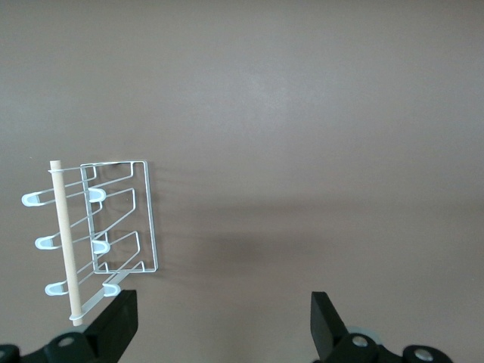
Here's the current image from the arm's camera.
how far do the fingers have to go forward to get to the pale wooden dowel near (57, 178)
25.1 cm.

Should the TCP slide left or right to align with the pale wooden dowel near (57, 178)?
left

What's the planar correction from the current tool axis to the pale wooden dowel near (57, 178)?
25.4 cm to the left, 5.0 cm up.

